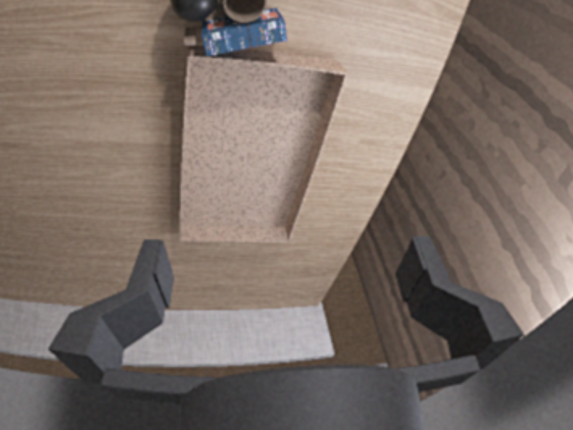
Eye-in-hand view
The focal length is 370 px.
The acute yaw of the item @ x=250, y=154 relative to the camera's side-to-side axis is 77°.
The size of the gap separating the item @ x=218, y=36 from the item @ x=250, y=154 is 0.3 inches.
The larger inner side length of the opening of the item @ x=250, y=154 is 14.0 inches.
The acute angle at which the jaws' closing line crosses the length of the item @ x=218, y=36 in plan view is 8°.
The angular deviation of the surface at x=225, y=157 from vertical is 90°.
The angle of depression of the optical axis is 40°.
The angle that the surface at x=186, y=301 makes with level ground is 0°.
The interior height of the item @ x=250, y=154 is 1.4 inches.
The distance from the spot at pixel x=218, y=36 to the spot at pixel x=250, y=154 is 9.2 inches.
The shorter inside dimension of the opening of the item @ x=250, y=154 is 8.1 inches.
